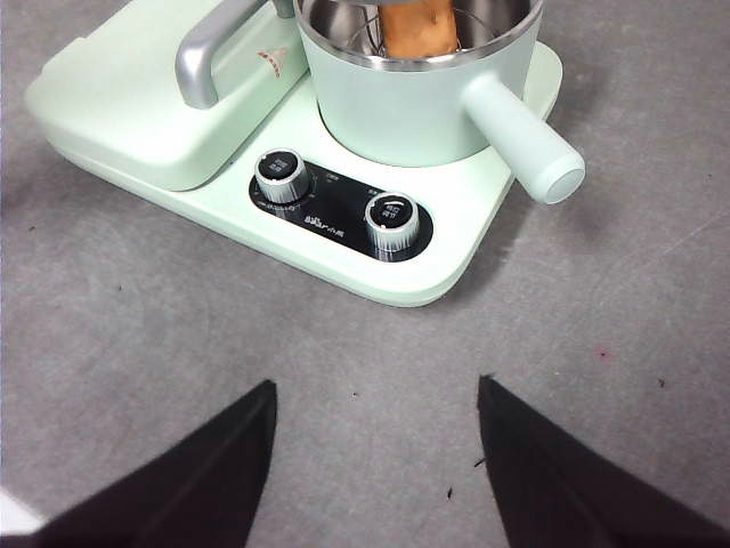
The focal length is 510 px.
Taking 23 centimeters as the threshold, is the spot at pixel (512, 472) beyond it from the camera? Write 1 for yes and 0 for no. 0
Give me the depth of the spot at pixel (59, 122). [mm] 368
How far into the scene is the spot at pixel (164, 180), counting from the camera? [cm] 35.3
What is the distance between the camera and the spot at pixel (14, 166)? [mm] 470
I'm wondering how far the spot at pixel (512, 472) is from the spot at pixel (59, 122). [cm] 39.7
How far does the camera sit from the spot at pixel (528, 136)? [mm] 275
